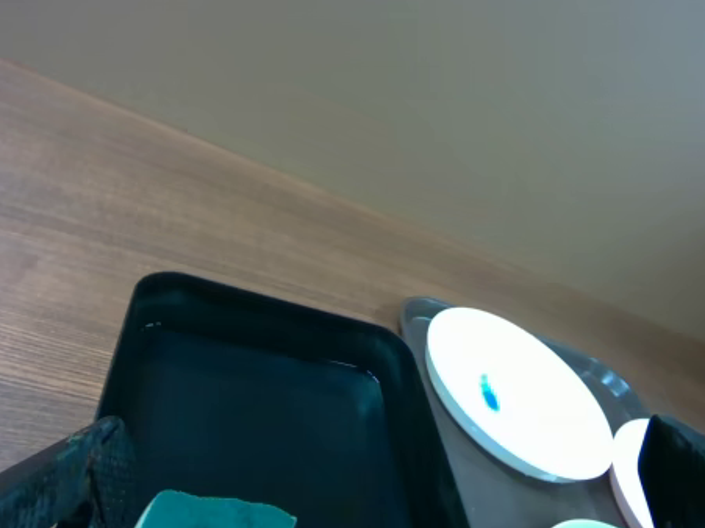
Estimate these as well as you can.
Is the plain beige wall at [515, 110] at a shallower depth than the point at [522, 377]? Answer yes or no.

No

